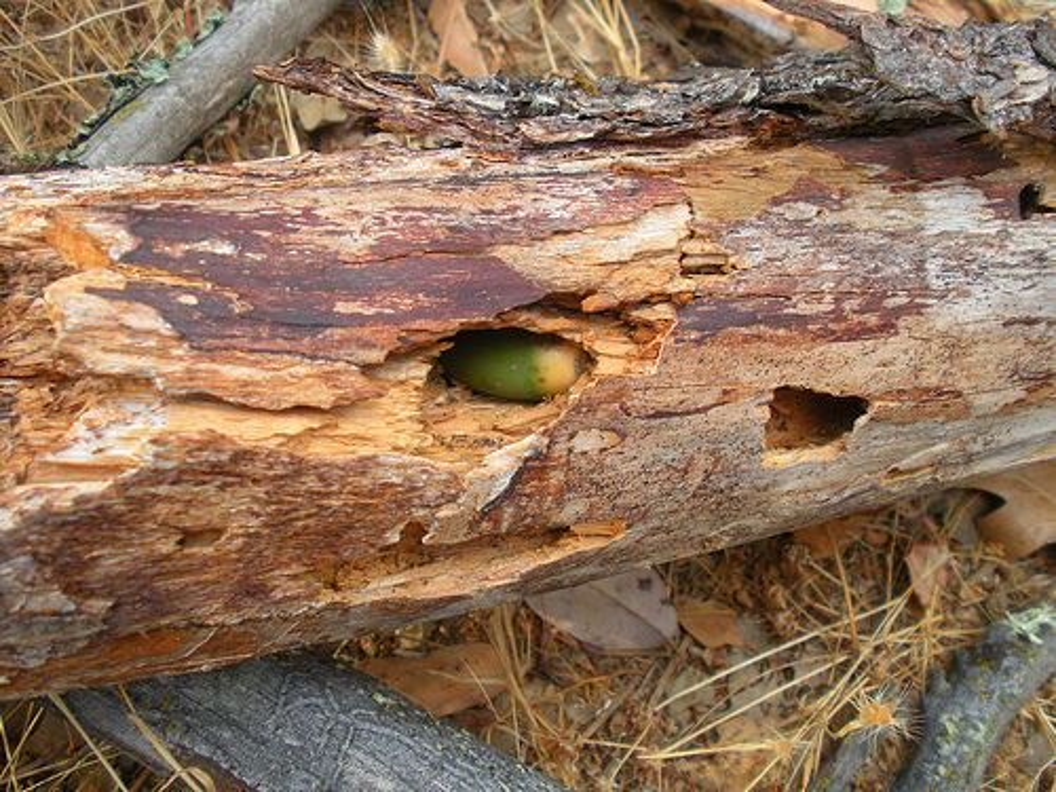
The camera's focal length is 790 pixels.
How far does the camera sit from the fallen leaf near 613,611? 21.2 cm
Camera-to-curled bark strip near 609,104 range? 15.2 cm
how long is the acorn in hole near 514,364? 2.8 cm
